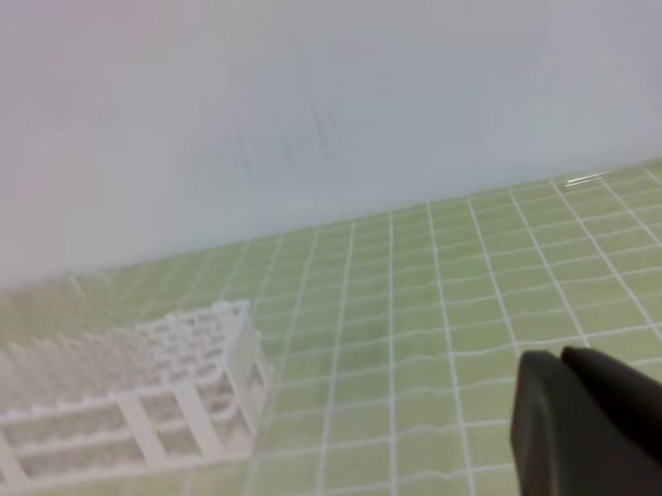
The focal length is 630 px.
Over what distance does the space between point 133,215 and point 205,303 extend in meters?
0.236

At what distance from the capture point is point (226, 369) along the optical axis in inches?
16.34

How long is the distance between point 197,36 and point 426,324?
439 millimetres

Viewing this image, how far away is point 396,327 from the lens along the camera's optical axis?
52.5 centimetres

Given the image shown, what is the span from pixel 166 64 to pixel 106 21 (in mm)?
79

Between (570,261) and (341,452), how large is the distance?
11.01 inches

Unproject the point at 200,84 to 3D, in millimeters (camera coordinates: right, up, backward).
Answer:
(-142, 215, -749)

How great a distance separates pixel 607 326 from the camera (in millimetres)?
454

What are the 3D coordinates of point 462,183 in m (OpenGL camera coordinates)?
(0.172, 0.100, -0.761)

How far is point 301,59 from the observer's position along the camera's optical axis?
72.4 centimetres

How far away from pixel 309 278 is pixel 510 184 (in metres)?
0.280

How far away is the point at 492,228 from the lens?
652mm

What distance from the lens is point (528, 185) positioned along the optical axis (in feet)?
2.416

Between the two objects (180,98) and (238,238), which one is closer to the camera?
(180,98)

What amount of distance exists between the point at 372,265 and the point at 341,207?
16.4cm

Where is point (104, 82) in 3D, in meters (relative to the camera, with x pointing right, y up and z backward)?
(-0.257, 0.219, -0.756)

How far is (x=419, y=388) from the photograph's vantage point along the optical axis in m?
0.443

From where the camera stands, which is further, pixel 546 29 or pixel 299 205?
pixel 299 205

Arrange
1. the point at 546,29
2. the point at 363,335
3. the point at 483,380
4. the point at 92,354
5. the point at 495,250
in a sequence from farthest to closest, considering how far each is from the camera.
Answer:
the point at 546,29, the point at 495,250, the point at 363,335, the point at 92,354, the point at 483,380

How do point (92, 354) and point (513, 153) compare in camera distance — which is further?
point (513, 153)

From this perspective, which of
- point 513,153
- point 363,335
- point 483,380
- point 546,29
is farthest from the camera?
point 513,153

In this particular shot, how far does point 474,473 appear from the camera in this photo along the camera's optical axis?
0.360 metres

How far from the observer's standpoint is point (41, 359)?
489 millimetres
